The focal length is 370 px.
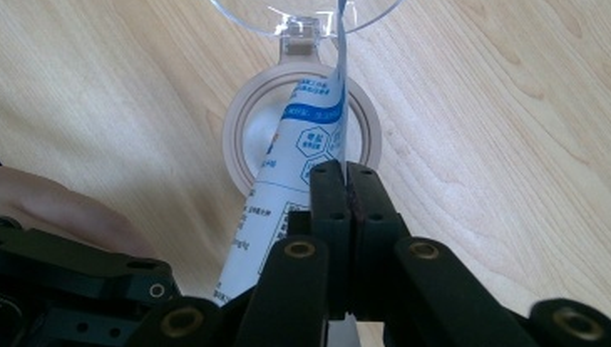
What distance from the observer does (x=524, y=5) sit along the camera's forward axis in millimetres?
292

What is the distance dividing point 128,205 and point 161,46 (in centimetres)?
11.8

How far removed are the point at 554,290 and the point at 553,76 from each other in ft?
0.565

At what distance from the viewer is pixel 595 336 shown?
0.054 meters

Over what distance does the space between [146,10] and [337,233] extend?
0.259m

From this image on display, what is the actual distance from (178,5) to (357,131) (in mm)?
178

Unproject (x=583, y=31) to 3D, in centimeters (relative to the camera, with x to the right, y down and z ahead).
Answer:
(22.7, -11.7, 29.5)

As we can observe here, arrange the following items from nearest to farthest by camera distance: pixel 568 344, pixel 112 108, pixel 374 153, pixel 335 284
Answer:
pixel 568 344
pixel 335 284
pixel 374 153
pixel 112 108

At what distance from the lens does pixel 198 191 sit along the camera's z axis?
266mm

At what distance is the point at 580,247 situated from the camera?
11.33 inches

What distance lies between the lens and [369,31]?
281 mm

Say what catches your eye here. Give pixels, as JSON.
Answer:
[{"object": "clear lidded cup", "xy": [302, 25]}]

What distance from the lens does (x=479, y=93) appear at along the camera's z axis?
286mm

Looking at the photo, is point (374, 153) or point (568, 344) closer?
point (568, 344)

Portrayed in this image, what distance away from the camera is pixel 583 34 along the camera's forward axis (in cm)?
29.5

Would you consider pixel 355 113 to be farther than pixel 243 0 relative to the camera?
No

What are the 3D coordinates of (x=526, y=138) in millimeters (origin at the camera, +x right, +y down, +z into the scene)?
(176, -28, 288)

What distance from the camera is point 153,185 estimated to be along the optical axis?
26.4 cm
